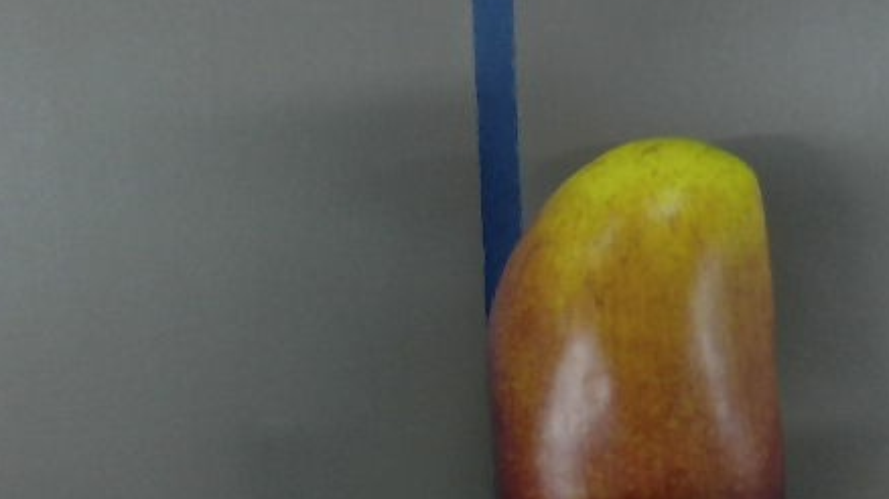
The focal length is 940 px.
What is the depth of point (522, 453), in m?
0.19
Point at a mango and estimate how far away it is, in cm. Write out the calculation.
Position in the image: (632, 313)
Edge pixels: (494, 423), (778, 408)
Span in the image = sqrt((778 - 494)^2 + (423 - 408)^2) = 284 px
Actual span: about 5.8 cm
Depth = focal length * actual span / span in the image = 940 * 5.8 / 284 = 19.2 cm
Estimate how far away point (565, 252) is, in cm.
18.5
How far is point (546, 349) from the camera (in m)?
0.18
